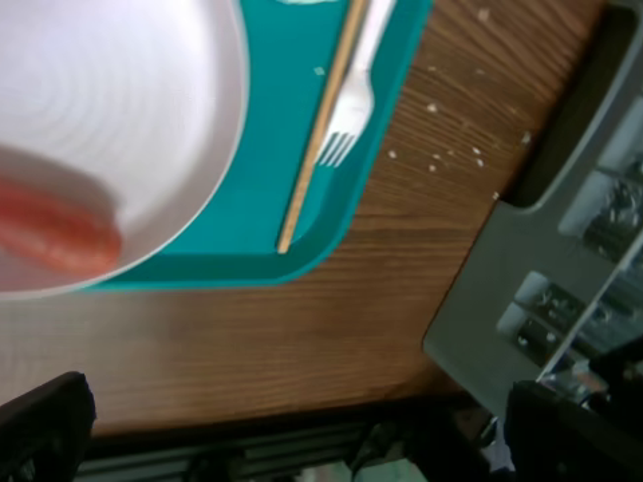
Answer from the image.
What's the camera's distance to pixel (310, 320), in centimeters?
33.0 cm

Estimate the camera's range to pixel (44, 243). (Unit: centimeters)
18.0 cm

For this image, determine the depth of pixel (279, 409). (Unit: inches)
14.5 in

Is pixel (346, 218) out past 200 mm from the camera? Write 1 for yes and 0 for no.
1

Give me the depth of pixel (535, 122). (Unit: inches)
13.4 in

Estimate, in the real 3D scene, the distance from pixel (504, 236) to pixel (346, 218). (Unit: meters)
0.160 m

